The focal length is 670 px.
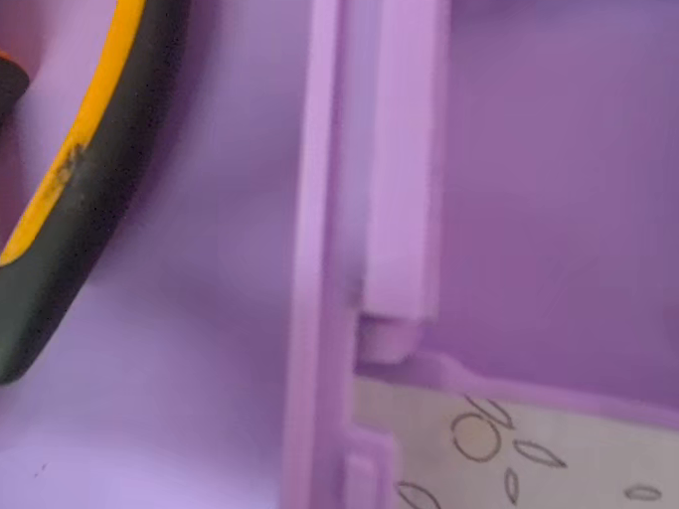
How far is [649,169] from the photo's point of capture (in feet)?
0.414

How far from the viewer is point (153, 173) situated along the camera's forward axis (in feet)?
0.425

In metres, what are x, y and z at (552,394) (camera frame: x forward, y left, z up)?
(0.130, -0.032, -0.020)

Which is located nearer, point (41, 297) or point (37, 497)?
point (41, 297)

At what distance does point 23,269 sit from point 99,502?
48 millimetres

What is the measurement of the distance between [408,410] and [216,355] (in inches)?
1.37

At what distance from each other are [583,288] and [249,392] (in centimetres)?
5.8

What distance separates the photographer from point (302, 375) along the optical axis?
0.066m

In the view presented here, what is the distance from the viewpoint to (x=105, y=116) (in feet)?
0.355

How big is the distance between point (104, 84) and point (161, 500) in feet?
0.242

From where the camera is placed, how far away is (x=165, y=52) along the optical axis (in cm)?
11.3

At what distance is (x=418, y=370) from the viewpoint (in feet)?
0.424

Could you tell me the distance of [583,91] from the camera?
126 mm

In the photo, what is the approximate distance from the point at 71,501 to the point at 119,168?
0.064 meters

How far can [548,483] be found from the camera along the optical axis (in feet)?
0.434

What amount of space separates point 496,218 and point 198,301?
0.054 m

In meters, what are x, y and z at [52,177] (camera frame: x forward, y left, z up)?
(0.108, 0.049, 0.012)

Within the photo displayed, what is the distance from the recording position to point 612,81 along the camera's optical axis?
12.7cm

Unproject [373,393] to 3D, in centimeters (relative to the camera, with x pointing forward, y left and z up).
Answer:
(13.3, -0.4, -2.3)
